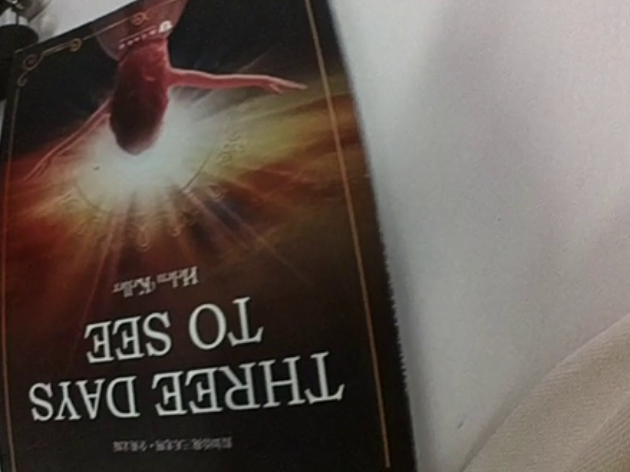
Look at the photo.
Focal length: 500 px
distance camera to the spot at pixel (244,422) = 0.134 m.
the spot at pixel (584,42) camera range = 0.139 m.
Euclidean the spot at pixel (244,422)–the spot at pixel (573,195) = 0.115 m.
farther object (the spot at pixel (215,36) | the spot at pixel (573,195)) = The spot at pixel (215,36).
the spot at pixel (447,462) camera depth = 0.124 m.
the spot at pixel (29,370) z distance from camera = 0.153 m.
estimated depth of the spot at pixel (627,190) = 0.125 m.
